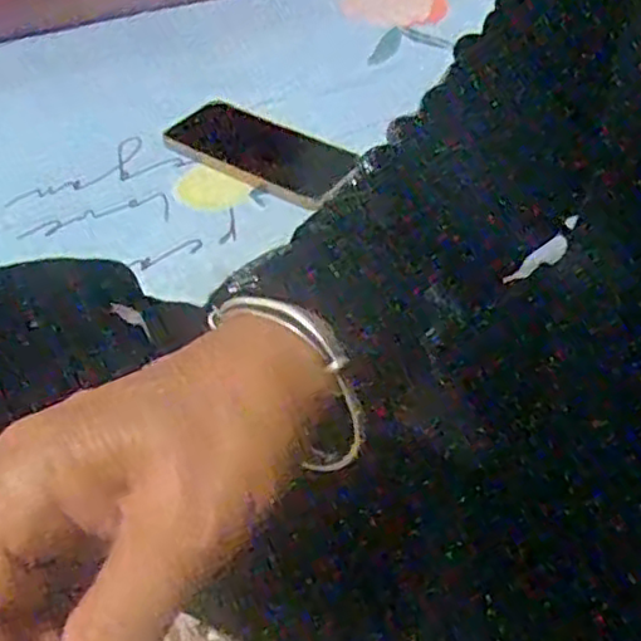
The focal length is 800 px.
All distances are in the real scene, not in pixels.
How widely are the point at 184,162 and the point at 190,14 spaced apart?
29.0cm

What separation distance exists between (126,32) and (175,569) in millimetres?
745

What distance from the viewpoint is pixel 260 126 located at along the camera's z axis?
68.8cm

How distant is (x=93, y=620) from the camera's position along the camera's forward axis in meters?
0.195

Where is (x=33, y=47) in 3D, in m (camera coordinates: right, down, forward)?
(-0.290, -0.276, 0.770)

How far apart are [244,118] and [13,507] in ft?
1.788

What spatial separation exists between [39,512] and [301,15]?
834 mm

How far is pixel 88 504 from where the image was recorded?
0.195 m

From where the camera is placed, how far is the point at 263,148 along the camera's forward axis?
26.55 inches

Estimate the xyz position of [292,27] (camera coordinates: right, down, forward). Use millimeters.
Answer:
(-34, -351, 916)

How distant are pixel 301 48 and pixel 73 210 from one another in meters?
0.419

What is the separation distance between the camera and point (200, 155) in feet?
2.212

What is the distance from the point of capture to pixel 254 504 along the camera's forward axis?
204 millimetres

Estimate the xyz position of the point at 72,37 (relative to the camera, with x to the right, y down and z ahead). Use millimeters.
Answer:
(-260, -296, 798)

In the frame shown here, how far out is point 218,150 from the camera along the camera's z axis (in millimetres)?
675

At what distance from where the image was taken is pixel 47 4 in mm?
846

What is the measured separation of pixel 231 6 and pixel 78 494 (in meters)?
0.800

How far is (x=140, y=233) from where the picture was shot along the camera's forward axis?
1.968ft
